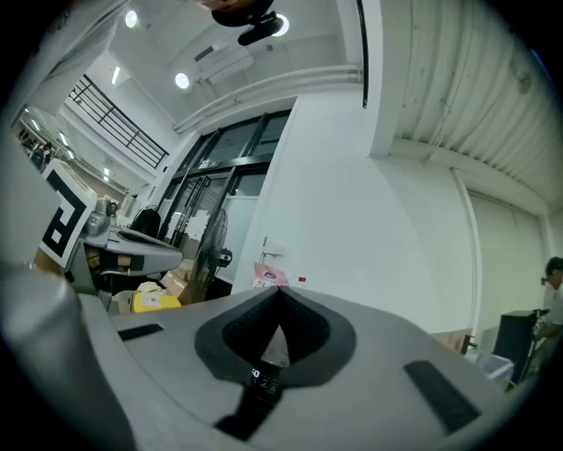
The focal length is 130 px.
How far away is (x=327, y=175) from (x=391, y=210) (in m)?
0.69

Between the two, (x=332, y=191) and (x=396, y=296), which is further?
(x=332, y=191)

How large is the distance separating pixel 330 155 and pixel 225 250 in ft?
4.80

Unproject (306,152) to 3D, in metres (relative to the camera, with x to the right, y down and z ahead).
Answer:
(0.287, -0.852, 1.479)

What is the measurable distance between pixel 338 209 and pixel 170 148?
5.85 m

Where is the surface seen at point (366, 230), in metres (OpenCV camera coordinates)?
(0.687, 0.056, 0.986)

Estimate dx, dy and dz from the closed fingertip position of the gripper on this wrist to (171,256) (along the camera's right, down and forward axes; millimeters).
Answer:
(-143, -8, 38)

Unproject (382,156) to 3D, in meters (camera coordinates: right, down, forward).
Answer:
(1.079, -0.729, 1.152)

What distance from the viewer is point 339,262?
96.9cm

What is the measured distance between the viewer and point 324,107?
5.926 ft

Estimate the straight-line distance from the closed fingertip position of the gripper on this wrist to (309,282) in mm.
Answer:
986

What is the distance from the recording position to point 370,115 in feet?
3.17

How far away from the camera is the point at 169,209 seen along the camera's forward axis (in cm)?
252.4

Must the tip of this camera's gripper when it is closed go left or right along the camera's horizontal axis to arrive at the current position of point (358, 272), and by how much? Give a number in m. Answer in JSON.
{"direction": "right", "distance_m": 0.582}

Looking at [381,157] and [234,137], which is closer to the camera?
[381,157]

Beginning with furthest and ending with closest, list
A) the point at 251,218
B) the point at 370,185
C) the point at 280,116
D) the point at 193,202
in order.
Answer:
the point at 280,116 → the point at 193,202 → the point at 251,218 → the point at 370,185

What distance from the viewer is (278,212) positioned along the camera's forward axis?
50.66 inches

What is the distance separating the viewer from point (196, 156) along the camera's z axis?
10.750ft

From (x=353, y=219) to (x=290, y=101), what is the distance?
321.8 cm

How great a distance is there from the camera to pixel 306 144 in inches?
60.62

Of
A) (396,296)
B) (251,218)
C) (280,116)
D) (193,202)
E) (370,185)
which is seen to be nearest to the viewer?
(396,296)

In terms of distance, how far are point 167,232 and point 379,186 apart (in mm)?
3658

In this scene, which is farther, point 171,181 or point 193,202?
point 171,181

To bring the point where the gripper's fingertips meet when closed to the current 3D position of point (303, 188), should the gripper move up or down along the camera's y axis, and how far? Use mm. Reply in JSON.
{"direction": "up", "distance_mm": 411}

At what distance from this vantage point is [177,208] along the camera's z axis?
99.40 inches

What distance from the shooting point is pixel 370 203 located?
1047mm

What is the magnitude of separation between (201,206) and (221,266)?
172.9 centimetres
